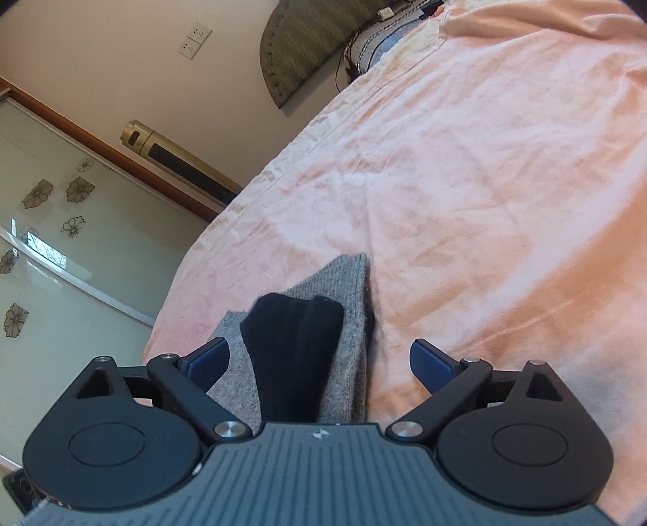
Between the grey sock seen at column 348, row 283 and the point at column 383, row 113, which is further from where the shot was taken? Answer: the point at column 383, row 113
How far back from the lens is the point at column 328, row 459 in centimetres? Answer: 4.8 cm
If I'm looking through this camera, how far away is the point at column 331, row 201 in centimetres? Answer: 32.5 cm
Estimate how far from the lens the point at column 143, row 258 is. Use centimetres. Answer: 122.6 cm
